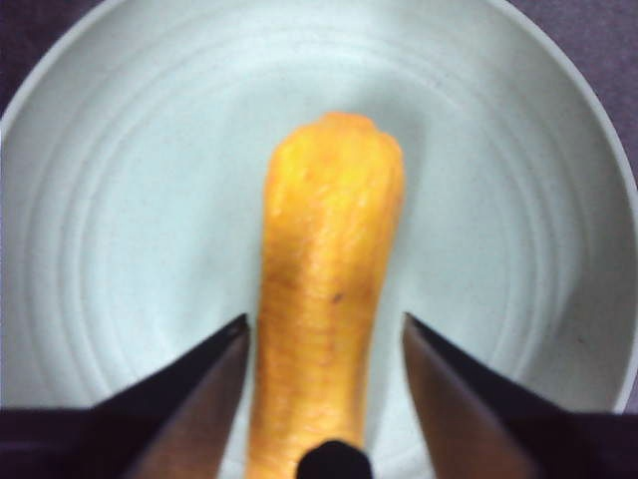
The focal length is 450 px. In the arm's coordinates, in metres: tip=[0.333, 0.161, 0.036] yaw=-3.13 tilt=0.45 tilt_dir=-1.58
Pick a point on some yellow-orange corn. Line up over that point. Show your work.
Yellow-orange corn: at (329, 270)
Spot straight below the gripper: (326, 325)
Error right in the image: about 0.000 m
Error up in the image: about 0.016 m
Image right, in the arm's axes = (cos(yaw), sin(yaw)) = (cos(-3.13), sin(-3.13)) = (-1.000, -0.012)
Image up, in the arm's axes = (-sin(yaw), cos(yaw)) = (0.012, -1.000)
Move = error right * image right + error up * image up = 0.000 * (-1.000, -0.012) + 0.016 * (0.012, -1.000) = (0.000, -0.016) m
Target = tip + move = (0.333, 0.161) + (0.000, -0.016) = (0.333, 0.145) m
Length of the move = sqrt(0.000^2 + (-0.016)^2) = 0.016 m
Lined up already (within 0.02 m)? 0.016 < 0.02, so yes
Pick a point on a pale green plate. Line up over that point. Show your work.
Pale green plate: at (131, 200)
Spot straight below the gripper: (326, 325)
Error right in the image: about -0.068 m
Error up in the image: about 0.039 m
Image right, in the arm's axes = (cos(yaw), sin(yaw)) = (cos(-3.13), sin(-3.13)) = (-1.000, -0.012)
Image up, in the arm's axes = (-sin(yaw), cos(yaw)) = (0.012, -1.000)
Move = error right * image right + error up * image up = -0.068 * (-1.000, -0.012) + 0.039 * (0.012, -1.000) = (0.068, -0.038) m
Target = tip + move = (0.333, 0.161) + (0.068, -0.038) = (0.401, 0.123) m
Length of the move = sqrt(0.068^2 + (-0.038)^2) = 0.078 m
Lined up already (within 0.02 m)? 0.078 >= 0.02, so no
